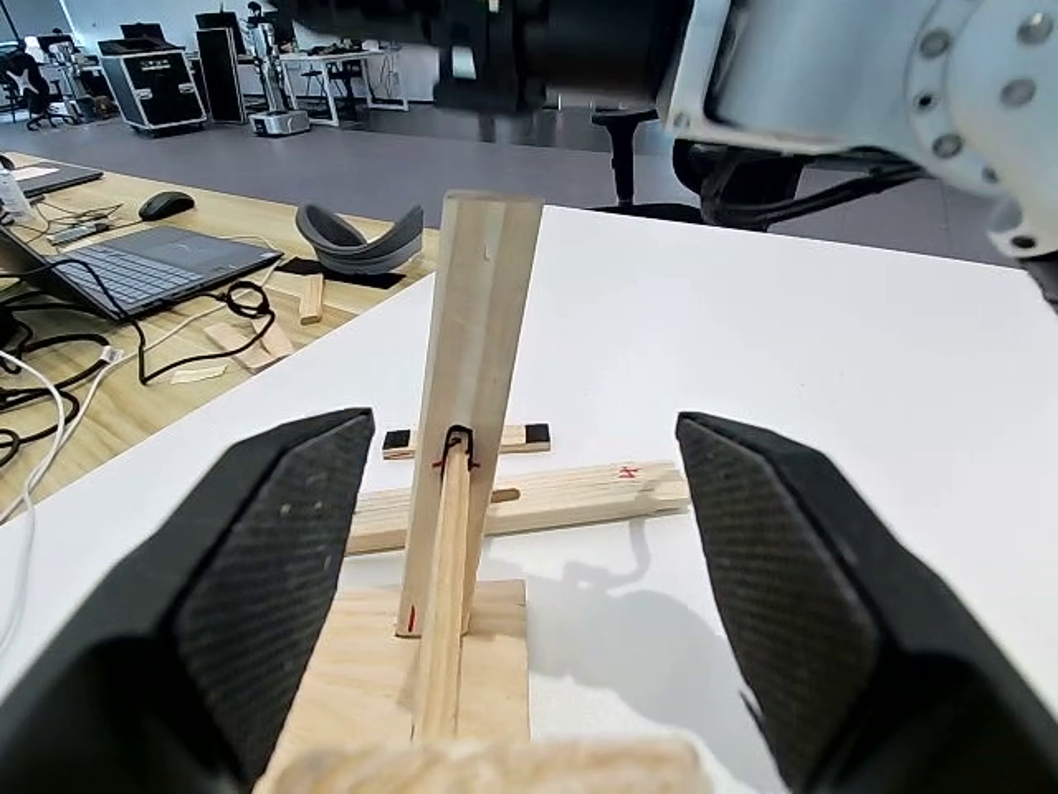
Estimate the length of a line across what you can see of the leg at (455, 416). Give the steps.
Actual size: about 2.5 cm
Endpoints: (421, 412), (503, 422)
Size in pixels = sqrt((503 - 421)^2 + (422 - 412)^2) = 83 px
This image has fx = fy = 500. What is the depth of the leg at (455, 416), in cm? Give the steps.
Depth = focal length * actual size / size in pixels = 500 * 2.5 / 83 = 15.1 cm
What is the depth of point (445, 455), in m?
0.157
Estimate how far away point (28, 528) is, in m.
0.351
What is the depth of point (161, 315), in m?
0.629
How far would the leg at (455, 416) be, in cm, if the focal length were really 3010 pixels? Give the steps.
Depth = focal length * actual size / size in pixels = 3010 * 2.5 / 83 = 90.7 cm
